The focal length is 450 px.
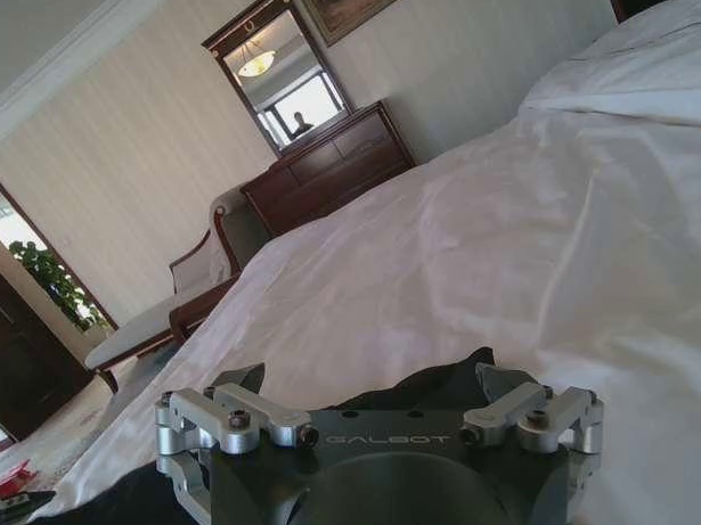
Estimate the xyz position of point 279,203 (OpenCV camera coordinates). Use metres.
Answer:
(-0.503, -0.420, 3.201)

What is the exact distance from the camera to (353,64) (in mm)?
3260

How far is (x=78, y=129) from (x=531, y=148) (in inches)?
155.01

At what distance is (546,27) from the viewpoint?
3017mm

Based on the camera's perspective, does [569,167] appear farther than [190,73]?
No

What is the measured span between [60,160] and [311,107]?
7.348ft

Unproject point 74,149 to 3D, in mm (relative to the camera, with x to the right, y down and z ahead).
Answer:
(-2326, -952, 3760)

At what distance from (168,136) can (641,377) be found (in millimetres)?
3891

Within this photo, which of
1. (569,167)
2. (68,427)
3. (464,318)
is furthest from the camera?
(68,427)

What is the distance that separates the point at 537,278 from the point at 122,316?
4551 mm

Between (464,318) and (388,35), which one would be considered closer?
(464,318)

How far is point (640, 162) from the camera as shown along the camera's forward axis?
22.53 inches

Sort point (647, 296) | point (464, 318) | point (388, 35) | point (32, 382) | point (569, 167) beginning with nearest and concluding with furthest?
point (647, 296), point (464, 318), point (569, 167), point (388, 35), point (32, 382)

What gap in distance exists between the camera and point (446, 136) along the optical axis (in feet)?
10.990

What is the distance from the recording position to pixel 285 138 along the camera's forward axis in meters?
3.483

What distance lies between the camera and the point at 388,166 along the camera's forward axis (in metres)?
3.014

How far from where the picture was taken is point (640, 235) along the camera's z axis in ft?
1.448

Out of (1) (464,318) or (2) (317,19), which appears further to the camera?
(2) (317,19)

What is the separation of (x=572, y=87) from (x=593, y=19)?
255.1 centimetres

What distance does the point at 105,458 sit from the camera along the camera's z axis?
67.7cm

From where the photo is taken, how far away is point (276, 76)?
3330 mm

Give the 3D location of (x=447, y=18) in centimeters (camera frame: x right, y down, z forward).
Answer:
(66.6, -167.5, 307.9)

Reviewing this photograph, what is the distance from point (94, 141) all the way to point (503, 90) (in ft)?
10.735
